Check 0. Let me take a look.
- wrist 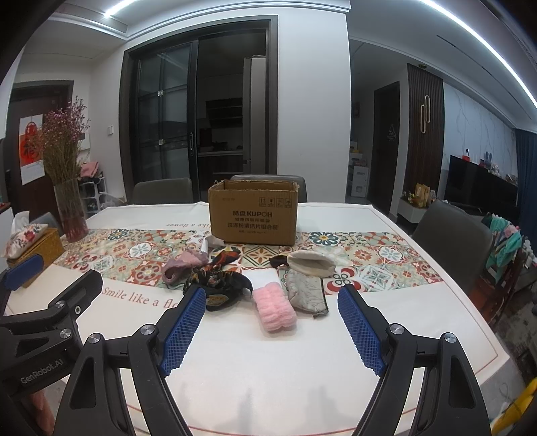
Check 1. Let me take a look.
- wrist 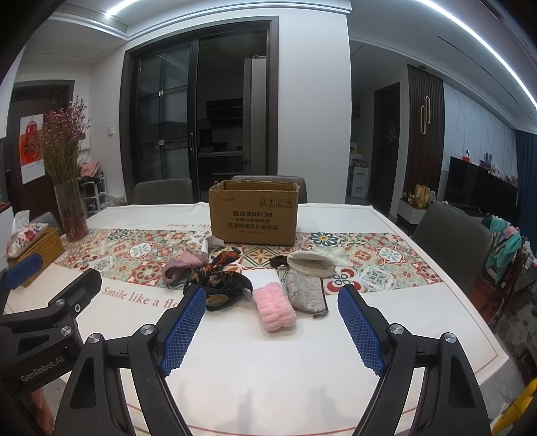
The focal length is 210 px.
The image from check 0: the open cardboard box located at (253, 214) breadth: 23.3 cm.
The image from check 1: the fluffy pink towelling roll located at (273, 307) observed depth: 31.2 cm.
